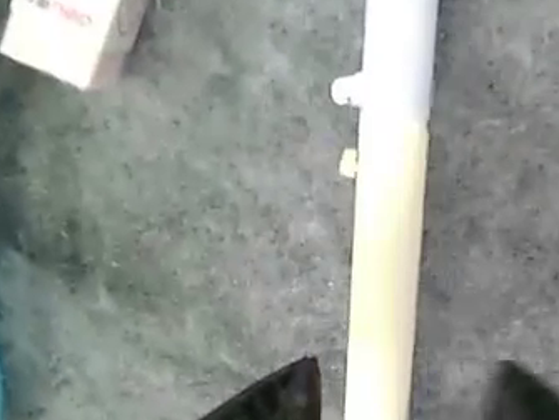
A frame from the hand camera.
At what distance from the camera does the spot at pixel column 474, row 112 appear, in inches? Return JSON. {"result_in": 5.6}
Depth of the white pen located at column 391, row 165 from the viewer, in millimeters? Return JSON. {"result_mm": 138}
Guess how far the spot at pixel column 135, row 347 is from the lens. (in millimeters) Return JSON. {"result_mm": 159}
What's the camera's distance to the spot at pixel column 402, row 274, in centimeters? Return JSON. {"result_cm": 14.2}
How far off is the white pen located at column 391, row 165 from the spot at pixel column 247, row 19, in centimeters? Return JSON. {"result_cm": 3.8}
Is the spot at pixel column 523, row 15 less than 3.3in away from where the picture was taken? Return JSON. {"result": false}
